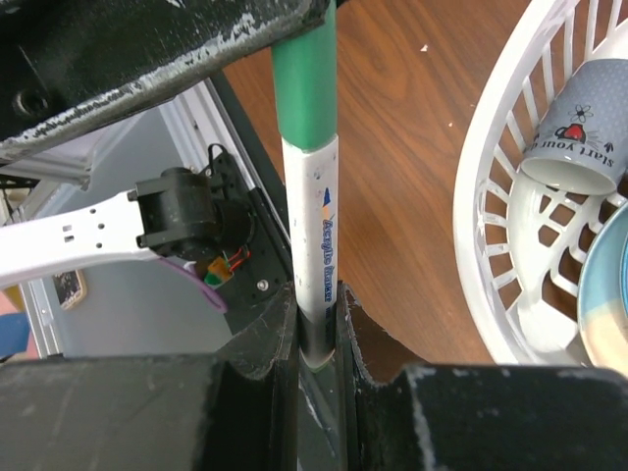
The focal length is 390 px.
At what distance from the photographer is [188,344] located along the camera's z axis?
1.786 ft

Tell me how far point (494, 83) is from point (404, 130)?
0.192 meters

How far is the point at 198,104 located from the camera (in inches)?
21.53

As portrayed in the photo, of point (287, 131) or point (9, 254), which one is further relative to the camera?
point (9, 254)

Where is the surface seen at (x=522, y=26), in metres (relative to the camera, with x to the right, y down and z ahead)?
(0.111, -0.119, 0.211)

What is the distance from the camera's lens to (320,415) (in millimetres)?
444

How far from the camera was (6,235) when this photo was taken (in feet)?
1.082

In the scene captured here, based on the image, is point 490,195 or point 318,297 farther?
point 490,195

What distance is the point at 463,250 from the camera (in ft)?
0.736

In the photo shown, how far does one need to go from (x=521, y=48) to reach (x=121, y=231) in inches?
13.46

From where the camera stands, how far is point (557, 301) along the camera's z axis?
1.069 feet

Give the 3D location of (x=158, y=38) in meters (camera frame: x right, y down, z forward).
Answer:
(-0.027, -0.033, 0.062)

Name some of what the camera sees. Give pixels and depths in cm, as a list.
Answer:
- mug (579, 147): 26.8 cm
- white pen (316, 245): 10.5 cm
- green pen cap (304, 88): 7.0 cm

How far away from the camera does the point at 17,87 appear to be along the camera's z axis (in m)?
0.077

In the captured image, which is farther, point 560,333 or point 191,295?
point 191,295

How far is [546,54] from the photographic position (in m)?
0.236

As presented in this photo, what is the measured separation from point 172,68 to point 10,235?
362 millimetres

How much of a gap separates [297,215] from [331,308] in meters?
0.039
